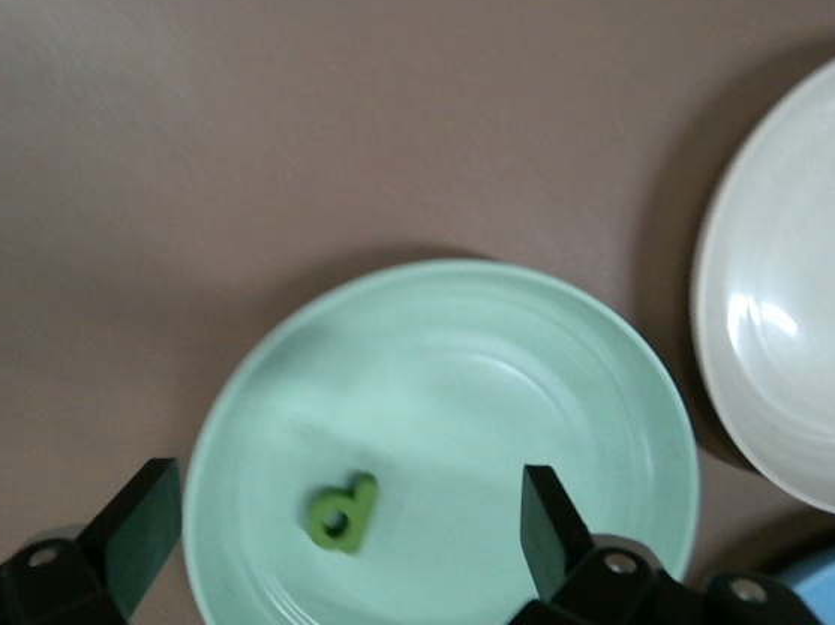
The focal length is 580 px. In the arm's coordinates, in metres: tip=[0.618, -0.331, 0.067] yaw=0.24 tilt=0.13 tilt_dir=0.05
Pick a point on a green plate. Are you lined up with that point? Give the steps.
Green plate: pixel (504, 385)
Where the gripper would land: (341, 411)
Gap right in the picture ≈ 0.066 m
Gap up in the picture ≈ 0.006 m
Picture right, in the arm's axes = (cos(yaw), sin(yaw)) = (cos(0.24), sin(0.24)) = (0.971, 0.238)
Picture up, in the arm's axes = (-sin(yaw), cos(yaw)) = (-0.238, 0.971)
Move = gap right · picture right + gap up · picture up = 0.066 · (0.971, 0.238) + 0.006 · (-0.238, 0.971) = (0.063, 0.022) m
New position = tip + move = (0.618, -0.331) + (0.063, 0.022) = (0.681, -0.309) m
Length of the move = √(0.063² + 0.022²) = 0.067 m
Lined up (within 0.02 m)? 0.067 ≥ 0.02, so no
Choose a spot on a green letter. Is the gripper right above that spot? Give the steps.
Green letter: pixel (341, 511)
Where the gripper would land: (341, 411)
Gap right in the picture ≈ -0.002 m
Gap up in the picture ≈ -0.042 m
Picture right, in the arm's axes = (cos(yaw), sin(yaw)) = (cos(0.24), sin(0.24)) = (0.971, 0.238)
Picture up, in the arm's axes = (-sin(yaw), cos(yaw)) = (-0.238, 0.971)
Move = gap right · picture right + gap up · picture up = -0.002 · (0.971, 0.238) + (-0.042) · (-0.238, 0.971) = (0.008, -0.041) m
New position = tip + move = (0.618, -0.331) + (0.008, -0.041) = (0.626, -0.372) m
Length of the move = √(0.008² + (-0.041)²) = 0.042 m
Lined up (within 0.02 m)? 0.042 ≥ 0.02, so no
